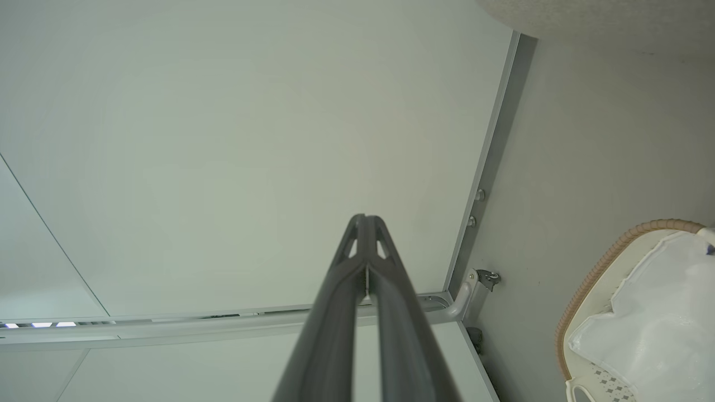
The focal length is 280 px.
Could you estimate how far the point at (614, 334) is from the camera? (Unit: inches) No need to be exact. I'd say 14 in.
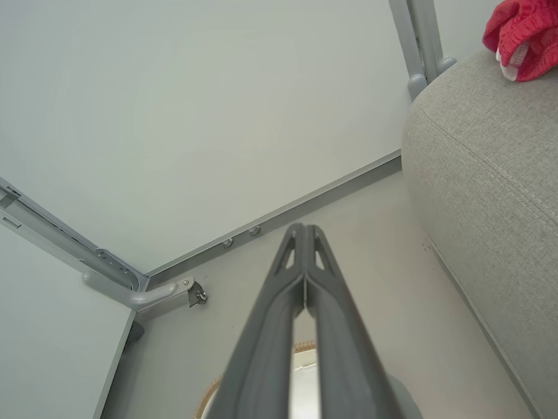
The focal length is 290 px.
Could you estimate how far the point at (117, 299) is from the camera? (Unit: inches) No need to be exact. I'd say 30 in.
